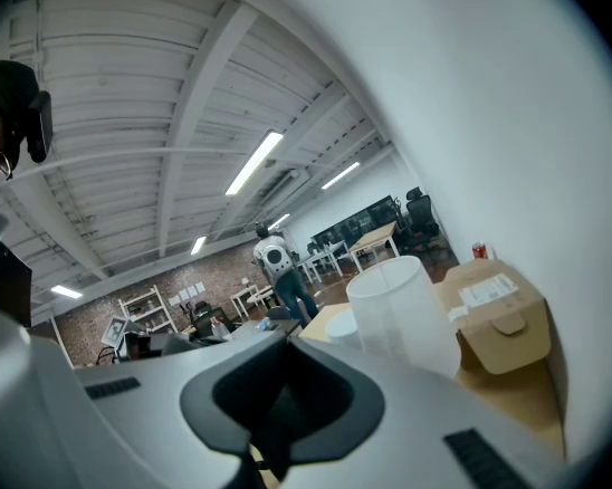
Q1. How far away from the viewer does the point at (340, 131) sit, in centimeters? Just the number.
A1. 327

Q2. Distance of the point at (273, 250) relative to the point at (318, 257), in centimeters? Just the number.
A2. 253

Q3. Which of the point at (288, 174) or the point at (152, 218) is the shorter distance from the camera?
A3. point at (152, 218)

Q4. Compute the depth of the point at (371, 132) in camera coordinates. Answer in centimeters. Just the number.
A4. 328

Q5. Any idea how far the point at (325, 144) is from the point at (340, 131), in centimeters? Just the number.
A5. 45

